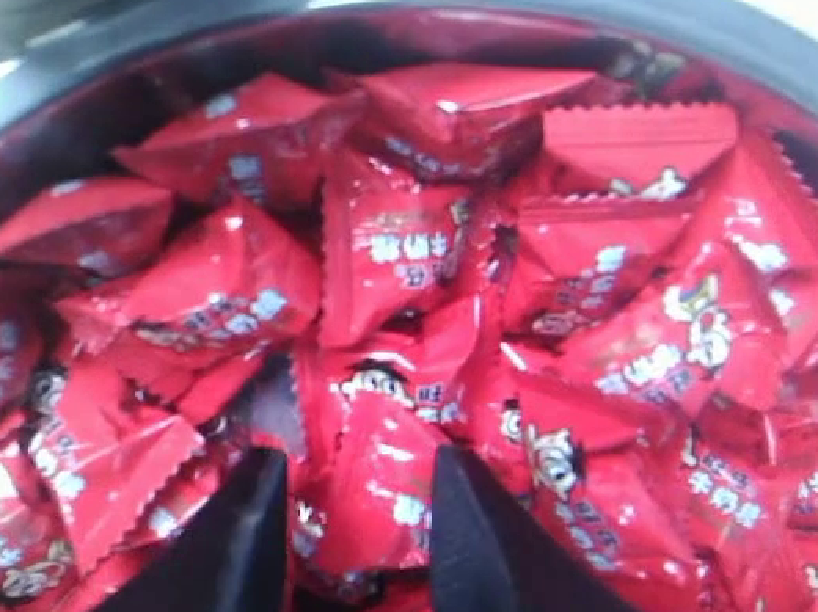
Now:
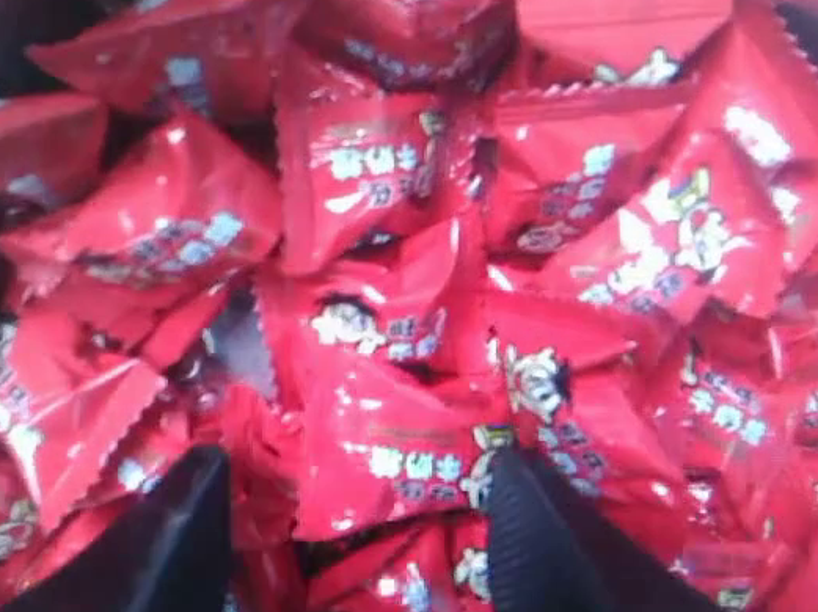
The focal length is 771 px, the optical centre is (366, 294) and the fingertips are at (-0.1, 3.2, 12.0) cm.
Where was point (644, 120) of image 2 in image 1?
[653, 227]
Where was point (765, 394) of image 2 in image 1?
[760, 479]
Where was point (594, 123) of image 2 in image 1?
[607, 227]
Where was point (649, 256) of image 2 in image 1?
[662, 352]
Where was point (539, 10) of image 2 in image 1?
[563, 131]
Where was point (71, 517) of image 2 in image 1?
[105, 558]
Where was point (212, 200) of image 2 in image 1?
[261, 277]
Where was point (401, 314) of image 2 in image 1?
[428, 381]
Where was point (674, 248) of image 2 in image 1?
[685, 347]
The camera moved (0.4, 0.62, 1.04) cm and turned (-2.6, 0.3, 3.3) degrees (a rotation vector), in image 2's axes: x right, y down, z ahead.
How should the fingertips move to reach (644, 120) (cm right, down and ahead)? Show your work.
Same point in image 1: (653, 227)
Lens distortion: small
With the camera's turn undone = (653, 227) rotated by (2.6, -0.3, -3.3) degrees = (645, 175)
Disparity in y = 175 − 120 = 55 px
Pixels from centre = 175 − 294 = -119 px
Depth = (focal length × move down − pixels from centre × move ahead) ÷ disparity = (771 × 0.62 − (-119) × 1.04) ÷ 55 = (478.02 − (-123.76)) ÷ 55 = 601.78 ÷ 55 = 10.9 cm
Right of the camera = (x − centre x) × depth ÷ focal length = (644 − 366) × 10.9 ÷ 771 = 3.9 cm
Down from the camera = (y − centre y) × depth ÷ focal length = (120 − 294) × 10.9 ÷ 771 = -2.5 cm
Offset = (right, down, depth) − fingertips = (3.9, -2.5, 10.9) − (-0.1, 3.2, 12.0) = (4.0, -5.7, -1.1) cm
Between the fingers? no
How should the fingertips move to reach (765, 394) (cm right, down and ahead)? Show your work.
Same point in image 1: (760, 479)
Lens distortion: small
With the camera's turn undone = (760, 479) rotated by (2.6, -0.3, -3.3) degrees = (760, 419)
Disparity in y = 419 − 394 = 25 px
Pixels from centre = 419 − 294 = 125 px
Depth = (focal length × move down − pixels from centre × move ahead) ÷ disparity = (771 × 0.62 − 125 × 1.04) ÷ 25 = (478.02 − 130) ÷ 25 = 348.02 ÷ 25 = 13.9 cm
Right of the camera = (x − centre x) × depth ÷ focal length = (765 − 366) × 13.9 ÷ 771 = 7.2 cm
Down from the camera = (y − centre y) × depth ÷ focal length = (394 − 294) × 13.9 ÷ 771 = 1.8 cm
Offset = (right, down, depth) − fingertips = (7.2, 1.8, 13.9) − (-0.1, 3.2, 12.0) = (7.3, -1.4, 1.9) cm
Between the fingers? no
